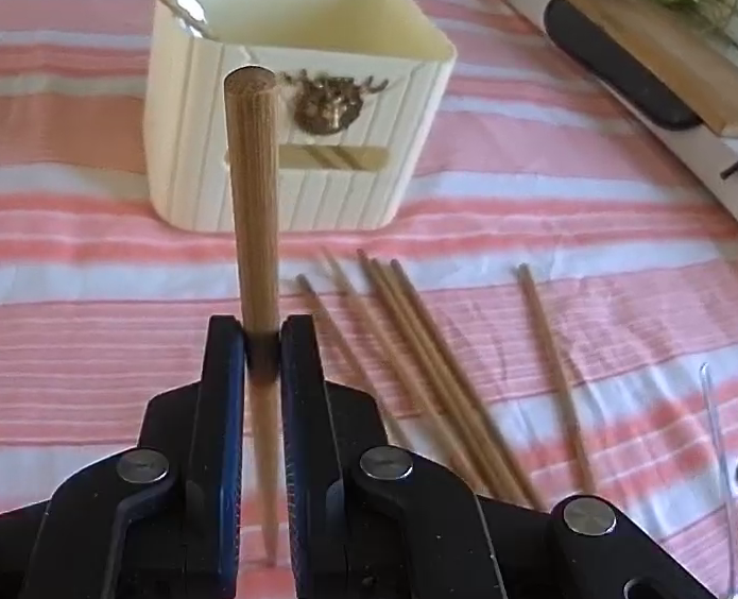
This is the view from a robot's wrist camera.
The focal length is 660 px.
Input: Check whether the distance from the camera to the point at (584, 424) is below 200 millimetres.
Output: no
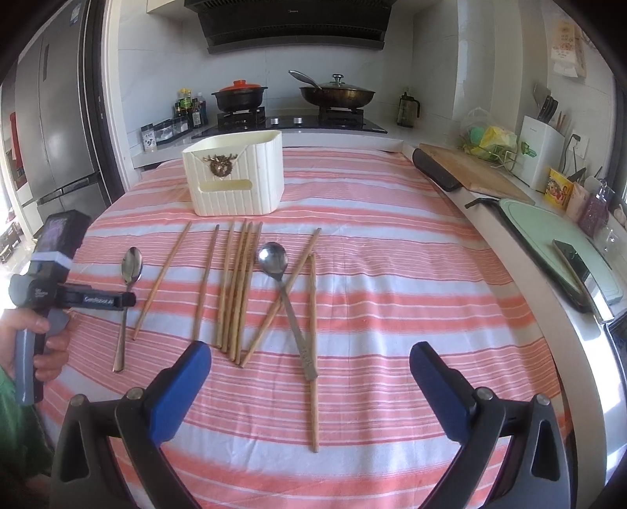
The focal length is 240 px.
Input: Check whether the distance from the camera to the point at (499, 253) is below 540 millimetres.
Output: yes
